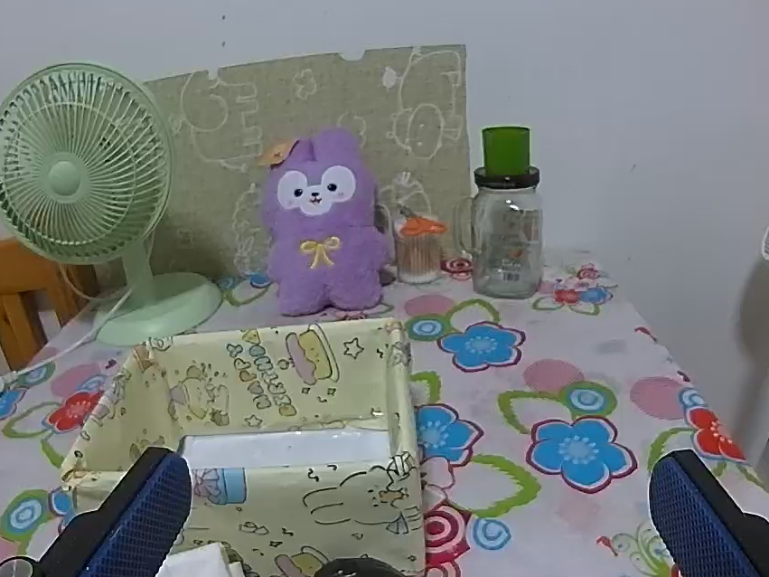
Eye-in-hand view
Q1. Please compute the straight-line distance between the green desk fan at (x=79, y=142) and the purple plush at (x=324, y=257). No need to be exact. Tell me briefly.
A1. My estimate is 29 cm.

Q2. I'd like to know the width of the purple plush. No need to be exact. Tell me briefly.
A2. Approximately 12 cm.

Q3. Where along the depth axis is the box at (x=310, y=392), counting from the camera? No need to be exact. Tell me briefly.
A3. That's 40 cm.

